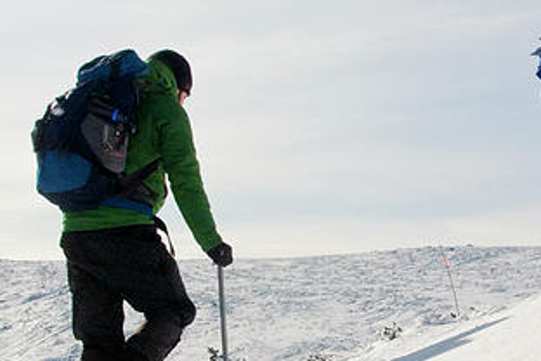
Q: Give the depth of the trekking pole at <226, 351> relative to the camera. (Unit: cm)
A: 443.6
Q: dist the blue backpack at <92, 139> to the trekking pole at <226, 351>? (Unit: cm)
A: 106.8
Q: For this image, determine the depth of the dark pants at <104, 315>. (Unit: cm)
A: 432.1
